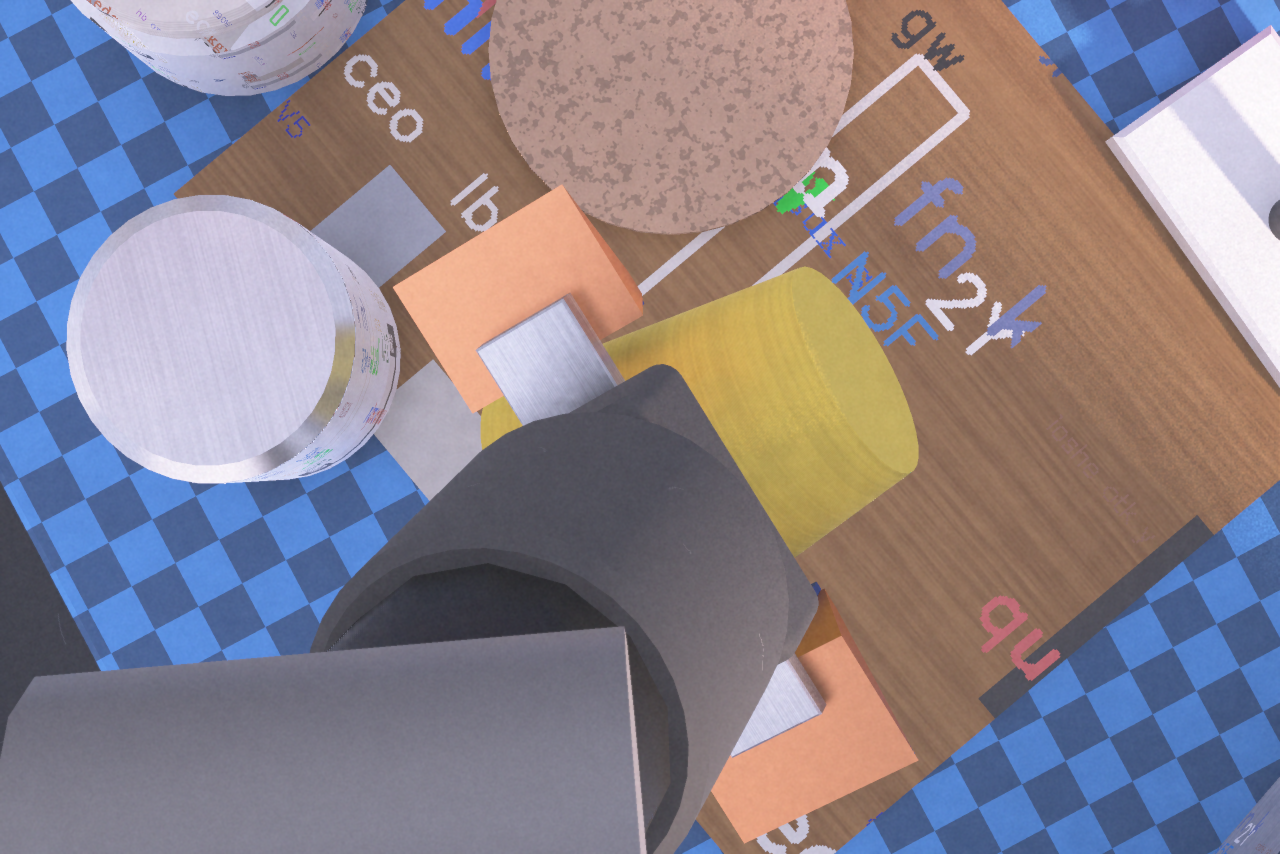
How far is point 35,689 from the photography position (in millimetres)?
376

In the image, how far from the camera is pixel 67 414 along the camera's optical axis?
2.354 feet

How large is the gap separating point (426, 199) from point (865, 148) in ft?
0.397

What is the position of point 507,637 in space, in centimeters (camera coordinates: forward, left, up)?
(38.1, 1.9, -3.1)

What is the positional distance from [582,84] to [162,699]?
0.375 meters

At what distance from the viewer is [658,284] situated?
28.23 inches

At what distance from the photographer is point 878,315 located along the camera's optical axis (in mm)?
717

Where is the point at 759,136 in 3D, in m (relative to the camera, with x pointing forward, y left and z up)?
(0.714, -0.033, 0.079)

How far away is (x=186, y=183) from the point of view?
71.7cm

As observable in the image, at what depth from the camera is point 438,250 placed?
0.717m

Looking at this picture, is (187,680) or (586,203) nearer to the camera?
(187,680)

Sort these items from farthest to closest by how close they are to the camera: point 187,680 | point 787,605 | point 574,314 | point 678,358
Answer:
point 678,358 > point 574,314 > point 787,605 > point 187,680

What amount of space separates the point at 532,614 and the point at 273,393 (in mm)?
189

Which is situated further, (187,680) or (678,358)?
(678,358)

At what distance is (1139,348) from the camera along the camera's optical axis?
2.352 ft

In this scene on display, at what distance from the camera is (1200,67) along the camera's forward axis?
0.719 meters

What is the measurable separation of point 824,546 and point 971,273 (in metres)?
0.085
